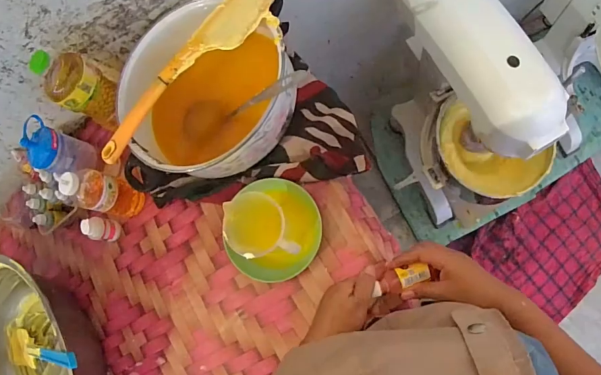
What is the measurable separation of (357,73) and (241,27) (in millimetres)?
657

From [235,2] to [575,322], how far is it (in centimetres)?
130.4

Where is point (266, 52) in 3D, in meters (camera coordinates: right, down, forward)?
(-0.058, -0.212, 0.627)

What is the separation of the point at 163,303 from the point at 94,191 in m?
0.206

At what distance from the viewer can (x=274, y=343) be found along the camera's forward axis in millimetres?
561

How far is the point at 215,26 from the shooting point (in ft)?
1.705

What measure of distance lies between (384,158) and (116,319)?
3.062 feet

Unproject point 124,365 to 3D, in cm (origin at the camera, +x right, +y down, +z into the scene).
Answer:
(-31.1, 29.3, 61.6)

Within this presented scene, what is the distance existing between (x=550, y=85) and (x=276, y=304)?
0.563 metres

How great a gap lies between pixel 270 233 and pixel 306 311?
0.446 feet

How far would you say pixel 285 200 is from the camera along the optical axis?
57.4 cm

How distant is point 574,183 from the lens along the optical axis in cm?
113.6

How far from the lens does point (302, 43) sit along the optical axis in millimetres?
861

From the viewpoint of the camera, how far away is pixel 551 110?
58.6 centimetres

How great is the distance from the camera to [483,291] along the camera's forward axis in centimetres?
40.0

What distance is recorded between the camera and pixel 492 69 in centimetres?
60.1

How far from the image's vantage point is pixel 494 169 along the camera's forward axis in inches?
34.11

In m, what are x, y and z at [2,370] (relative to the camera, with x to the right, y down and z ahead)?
(-0.661, 0.364, 0.653)
